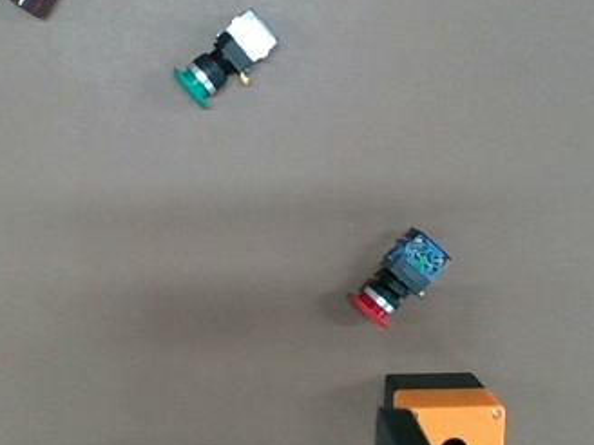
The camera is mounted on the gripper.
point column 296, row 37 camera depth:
545 millimetres
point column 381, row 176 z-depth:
576 millimetres
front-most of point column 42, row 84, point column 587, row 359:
point column 42, row 84
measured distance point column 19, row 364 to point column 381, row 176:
339 millimetres
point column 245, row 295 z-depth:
584 millimetres
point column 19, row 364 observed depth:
576 millimetres
